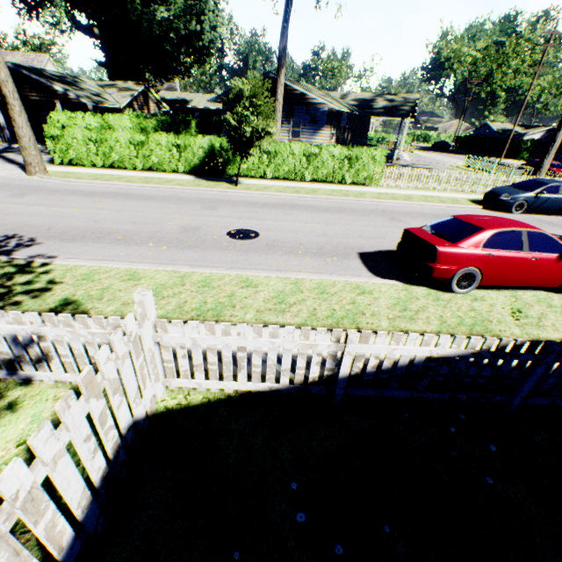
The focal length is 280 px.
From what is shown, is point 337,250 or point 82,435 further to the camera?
point 337,250

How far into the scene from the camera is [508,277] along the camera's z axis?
6.63 meters

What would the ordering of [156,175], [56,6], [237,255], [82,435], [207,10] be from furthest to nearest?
[207,10] > [56,6] > [156,175] > [237,255] > [82,435]

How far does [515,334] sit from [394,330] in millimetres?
2455

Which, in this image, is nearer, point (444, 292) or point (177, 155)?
point (444, 292)

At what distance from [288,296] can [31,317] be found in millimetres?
4251

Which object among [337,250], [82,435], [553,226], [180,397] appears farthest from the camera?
[553,226]

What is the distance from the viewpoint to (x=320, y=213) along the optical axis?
12297 mm

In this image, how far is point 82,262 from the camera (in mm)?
6938

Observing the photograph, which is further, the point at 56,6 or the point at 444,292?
the point at 56,6

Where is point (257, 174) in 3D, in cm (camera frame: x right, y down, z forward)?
(-147, -673, 1773)

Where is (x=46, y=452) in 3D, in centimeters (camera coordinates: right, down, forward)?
(-157, 115, 188)

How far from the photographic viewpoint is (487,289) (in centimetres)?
707

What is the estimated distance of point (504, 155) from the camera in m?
47.2

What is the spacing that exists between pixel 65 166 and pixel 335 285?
1966cm

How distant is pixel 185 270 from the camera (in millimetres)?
6914

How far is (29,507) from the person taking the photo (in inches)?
69.8

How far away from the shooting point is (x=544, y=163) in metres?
19.6

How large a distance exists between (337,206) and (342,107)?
14389 millimetres

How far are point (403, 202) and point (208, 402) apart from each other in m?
14.5

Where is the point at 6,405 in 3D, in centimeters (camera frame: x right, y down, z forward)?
(-361, 163, 370)

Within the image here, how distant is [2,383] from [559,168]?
124 feet

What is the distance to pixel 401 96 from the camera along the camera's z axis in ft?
105
